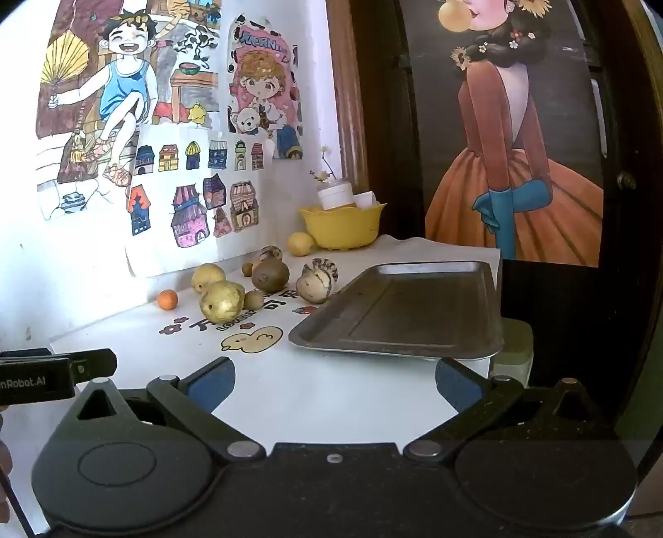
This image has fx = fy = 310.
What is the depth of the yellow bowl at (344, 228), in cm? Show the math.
True size ~ 16.8 cm
Edge pixels: (307, 228), (379, 226)
Size in the image = sqrt((379 - 307)**2 + (228 - 226)**2) = 72 px
Depth = focal length * true size / size in the image = 310 * 16.8 / 72 = 72.3 cm
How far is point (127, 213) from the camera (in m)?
0.407
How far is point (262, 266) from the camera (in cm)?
46.7
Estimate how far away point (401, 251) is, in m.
0.679
